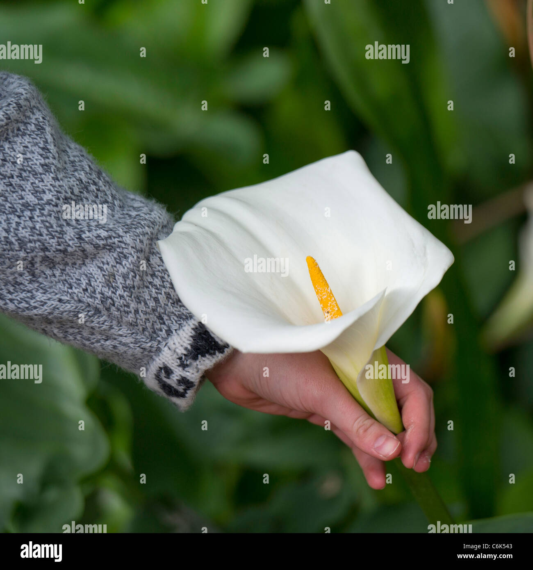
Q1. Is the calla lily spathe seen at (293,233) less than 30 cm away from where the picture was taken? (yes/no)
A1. no

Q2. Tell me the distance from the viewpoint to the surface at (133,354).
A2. 50.5 cm

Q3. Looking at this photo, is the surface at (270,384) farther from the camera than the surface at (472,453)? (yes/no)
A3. no

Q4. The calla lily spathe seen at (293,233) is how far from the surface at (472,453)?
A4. 25.1 cm

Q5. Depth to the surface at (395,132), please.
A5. 62.6 cm

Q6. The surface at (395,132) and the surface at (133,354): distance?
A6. 24.4 cm

